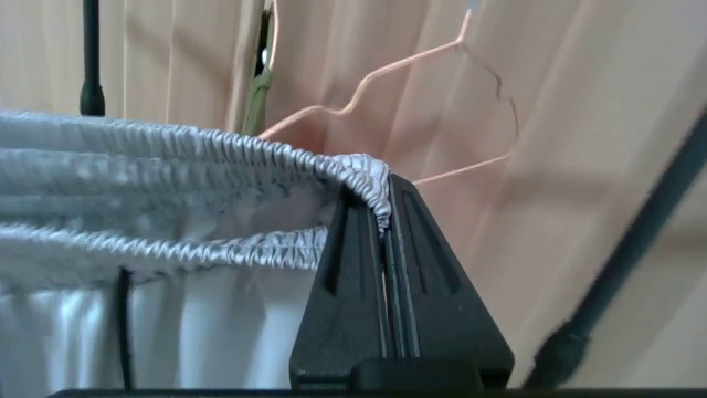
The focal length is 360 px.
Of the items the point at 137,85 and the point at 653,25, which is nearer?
the point at 653,25

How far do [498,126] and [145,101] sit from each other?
727 millimetres

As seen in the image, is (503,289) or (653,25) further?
(503,289)

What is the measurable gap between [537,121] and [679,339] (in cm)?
38.2

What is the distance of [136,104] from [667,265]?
1.003 meters

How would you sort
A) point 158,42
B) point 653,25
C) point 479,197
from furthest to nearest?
1. point 158,42
2. point 479,197
3. point 653,25

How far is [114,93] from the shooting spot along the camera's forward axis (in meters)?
0.774

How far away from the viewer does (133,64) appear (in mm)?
745

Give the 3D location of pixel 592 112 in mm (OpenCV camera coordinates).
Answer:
(309, -114, 460)

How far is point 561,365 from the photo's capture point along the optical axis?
318 mm

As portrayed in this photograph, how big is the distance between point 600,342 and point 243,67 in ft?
2.402

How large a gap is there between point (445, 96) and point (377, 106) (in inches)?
4.04

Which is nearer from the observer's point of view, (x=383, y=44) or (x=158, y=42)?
(x=383, y=44)

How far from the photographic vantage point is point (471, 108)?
51.3 centimetres

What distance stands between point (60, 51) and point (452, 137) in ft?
2.828

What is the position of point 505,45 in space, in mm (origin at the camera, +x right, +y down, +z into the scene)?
(201, -204, 471)

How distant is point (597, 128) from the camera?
463mm

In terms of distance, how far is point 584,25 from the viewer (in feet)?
1.417

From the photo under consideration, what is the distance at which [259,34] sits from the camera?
58.6 centimetres

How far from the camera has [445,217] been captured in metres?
0.579

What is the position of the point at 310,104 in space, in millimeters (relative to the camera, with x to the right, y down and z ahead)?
(-71, -163, 611)

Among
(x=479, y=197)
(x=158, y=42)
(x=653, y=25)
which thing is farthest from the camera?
(x=158, y=42)

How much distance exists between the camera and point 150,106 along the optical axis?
0.785 metres
